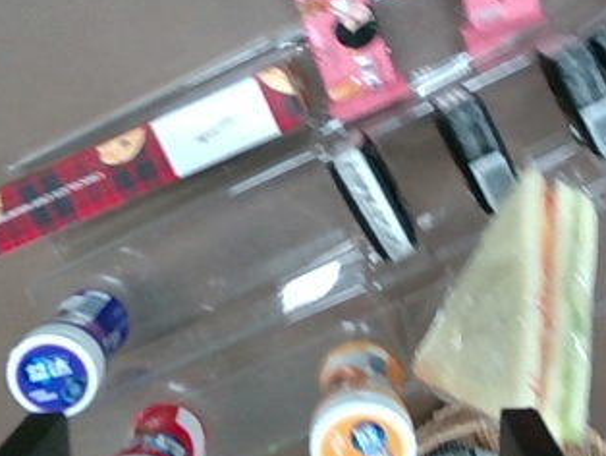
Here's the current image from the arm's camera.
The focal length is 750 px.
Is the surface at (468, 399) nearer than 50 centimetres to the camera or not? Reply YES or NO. YES
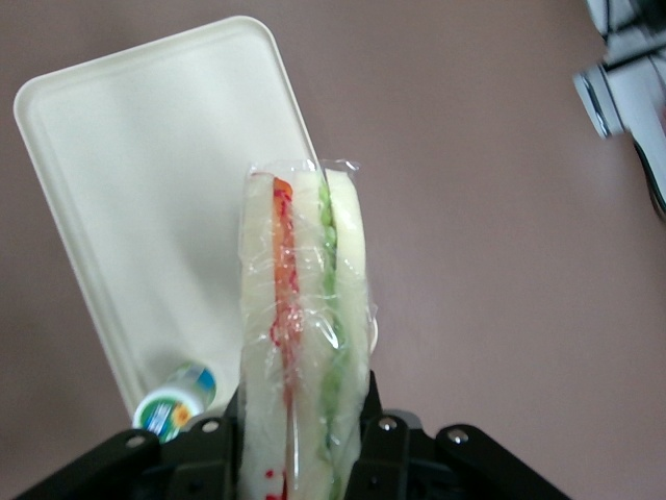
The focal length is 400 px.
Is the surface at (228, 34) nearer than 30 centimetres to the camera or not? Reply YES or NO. NO
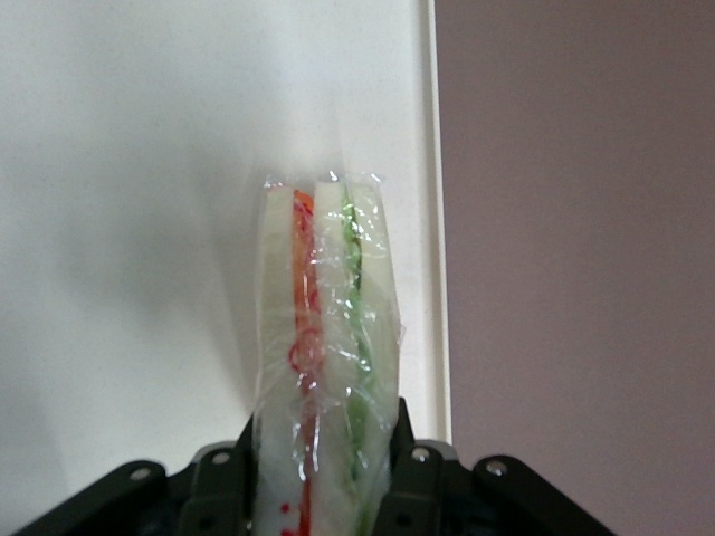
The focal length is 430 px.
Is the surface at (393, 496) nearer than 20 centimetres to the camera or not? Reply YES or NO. YES
